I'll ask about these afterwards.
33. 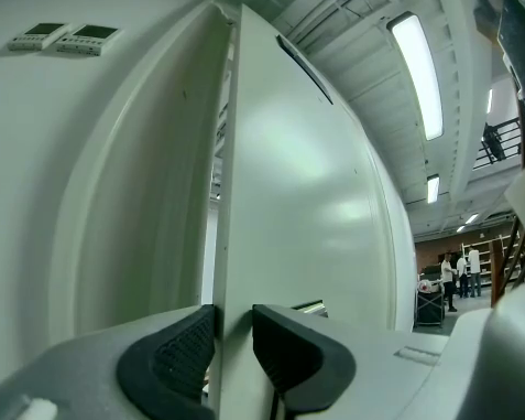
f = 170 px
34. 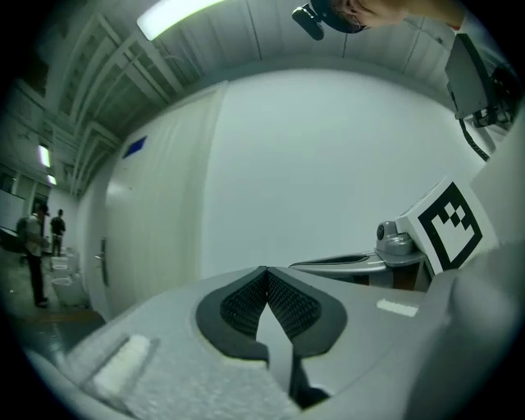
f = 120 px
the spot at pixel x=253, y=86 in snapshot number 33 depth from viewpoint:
17.1 centimetres
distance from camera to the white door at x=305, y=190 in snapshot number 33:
18.0 centimetres
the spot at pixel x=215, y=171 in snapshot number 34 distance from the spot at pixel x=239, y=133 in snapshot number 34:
17.0 centimetres
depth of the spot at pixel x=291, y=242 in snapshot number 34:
30.0 centimetres
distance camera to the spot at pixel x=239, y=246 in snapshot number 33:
11.5 centimetres
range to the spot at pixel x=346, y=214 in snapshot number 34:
29.3 centimetres
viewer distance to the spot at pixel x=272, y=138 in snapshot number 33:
16.5 centimetres
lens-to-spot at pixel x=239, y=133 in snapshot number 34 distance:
40.9 centimetres
